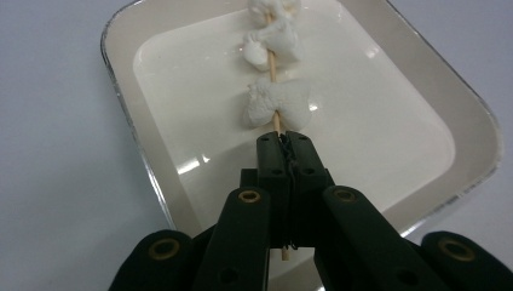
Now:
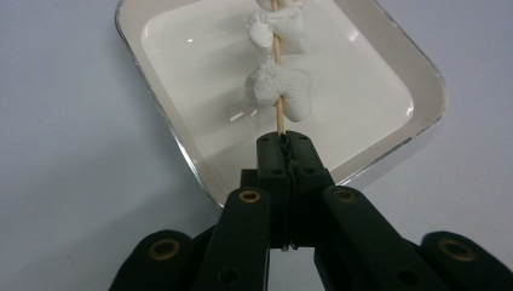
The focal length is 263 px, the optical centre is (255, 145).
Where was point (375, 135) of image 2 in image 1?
[407, 185]
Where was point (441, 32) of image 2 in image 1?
[485, 57]
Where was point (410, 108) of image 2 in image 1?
[451, 151]
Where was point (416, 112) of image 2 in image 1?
[460, 157]
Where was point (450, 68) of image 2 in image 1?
[499, 101]
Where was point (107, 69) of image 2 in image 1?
[91, 97]
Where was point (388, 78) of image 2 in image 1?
[423, 113]
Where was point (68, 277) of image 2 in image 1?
out of view
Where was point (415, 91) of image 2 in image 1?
[457, 131]
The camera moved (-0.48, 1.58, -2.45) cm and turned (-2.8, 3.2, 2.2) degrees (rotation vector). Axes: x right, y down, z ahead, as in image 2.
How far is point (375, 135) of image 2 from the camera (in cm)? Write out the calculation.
Same point in image 1: (407, 185)
Lens distortion: small
Corrected for the turn = (407, 185) rotated by (2.8, -3.2, -2.2) degrees = (388, 166)
Parallax in y = 166 - 135 = 31 px
Pixels from centre = 166 - 145 = 21 px
Depth = (focal length × move down - pixels from centre × move ahead) / parallax = (263 × 1.58 - 21 × (-2.45)) / 31 = (415.54 - (-51.45)) / 31 = 466.99 / 31 = 15.1 cm
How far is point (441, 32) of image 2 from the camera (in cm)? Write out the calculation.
Same point in image 1: (485, 57)
Lens distortion: small
Corrected for the turn = (485, 57) rotated by (2.8, -3.2, -2.2) degrees = (460, 39)
Parallax in x = 460 - 441 = 19 px
Pixels from centre = 460 - 255 = 205 px
Depth = (focal length × move right - pixels from centre × move ahead) / parallax = (263 × (-0.48) - 205 × (-2.45)) / 19 = (-126.24 - (-502.25)) / 19 = 376.01 / 19 = 19.8 cm
